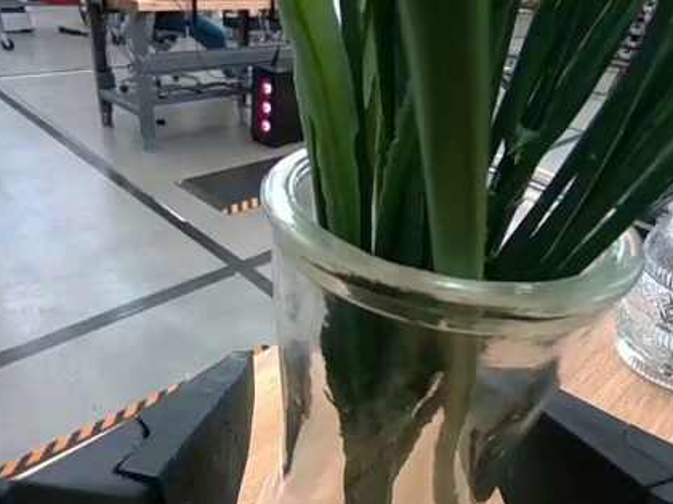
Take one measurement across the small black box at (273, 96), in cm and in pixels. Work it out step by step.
Real size ≈ 48.5 cm
Endpoints: (271, 66), (277, 146)
Size in pixels = √((277 − 271)² + (146 − 66)²) = 80 px
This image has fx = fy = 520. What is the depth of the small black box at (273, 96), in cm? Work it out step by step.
Depth = focal length × real size ÷ size in pixels = 520 × 48.5 ÷ 80 = 315.2 cm
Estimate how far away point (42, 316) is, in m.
1.839
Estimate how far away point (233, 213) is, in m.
2.592
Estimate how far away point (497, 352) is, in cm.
6.4
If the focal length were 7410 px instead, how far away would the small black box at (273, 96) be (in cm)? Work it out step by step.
Depth = focal length × real size ÷ size in pixels = 7410 × 48.5 ÷ 80 = 4492.3 cm
